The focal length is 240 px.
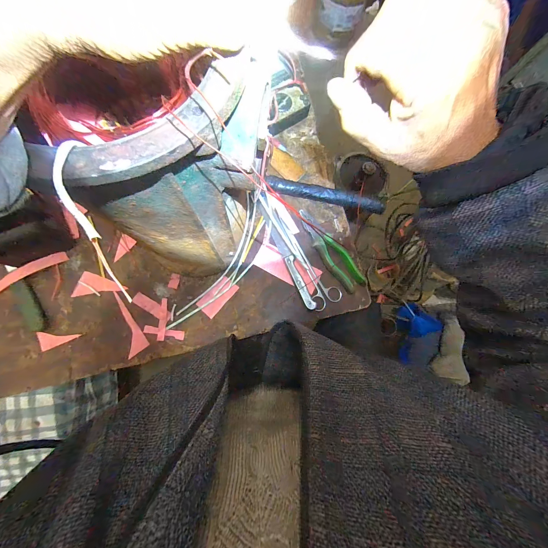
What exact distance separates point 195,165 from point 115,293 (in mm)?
373

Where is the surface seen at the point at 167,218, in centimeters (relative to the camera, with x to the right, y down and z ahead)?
(-10.8, -5.6, 23.9)

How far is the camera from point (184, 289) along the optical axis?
45.8 centimetres

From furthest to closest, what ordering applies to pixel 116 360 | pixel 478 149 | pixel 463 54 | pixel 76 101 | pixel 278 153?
pixel 278 153
pixel 116 360
pixel 76 101
pixel 478 149
pixel 463 54

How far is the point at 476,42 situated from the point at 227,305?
431mm

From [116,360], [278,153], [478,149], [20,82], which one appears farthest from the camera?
[278,153]

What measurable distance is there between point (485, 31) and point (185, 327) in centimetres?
48.8

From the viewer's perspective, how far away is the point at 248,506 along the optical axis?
0.544 feet

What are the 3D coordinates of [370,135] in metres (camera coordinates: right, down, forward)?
(0.077, -0.110, 0.187)

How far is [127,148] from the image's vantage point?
0.137 metres

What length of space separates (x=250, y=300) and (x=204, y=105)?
353 millimetres

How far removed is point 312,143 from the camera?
1.762 feet

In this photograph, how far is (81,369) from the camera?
1.389 ft

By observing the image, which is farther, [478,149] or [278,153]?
[278,153]

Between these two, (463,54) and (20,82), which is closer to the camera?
(20,82)

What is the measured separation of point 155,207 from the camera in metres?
0.212

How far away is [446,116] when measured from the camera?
0.159 metres

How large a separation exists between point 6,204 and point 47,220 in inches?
16.35

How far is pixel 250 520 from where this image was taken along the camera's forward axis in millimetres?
158

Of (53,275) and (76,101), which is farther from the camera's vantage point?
(53,275)

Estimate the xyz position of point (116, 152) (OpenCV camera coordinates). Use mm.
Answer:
(-91, -70, 136)

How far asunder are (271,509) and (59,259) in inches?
20.62

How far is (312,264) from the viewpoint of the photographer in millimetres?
486
